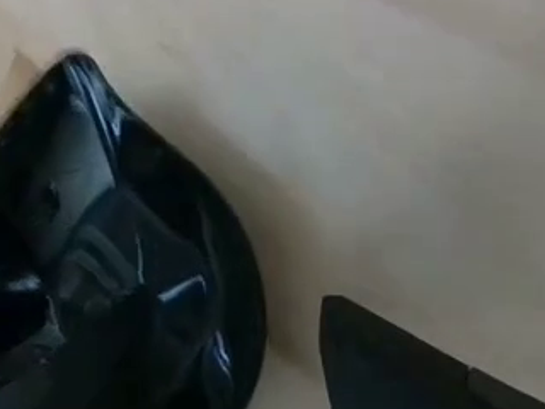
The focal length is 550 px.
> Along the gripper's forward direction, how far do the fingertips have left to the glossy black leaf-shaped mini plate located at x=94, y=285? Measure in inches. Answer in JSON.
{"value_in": 1.0}
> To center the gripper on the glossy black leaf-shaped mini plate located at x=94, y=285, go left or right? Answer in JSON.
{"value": "left"}
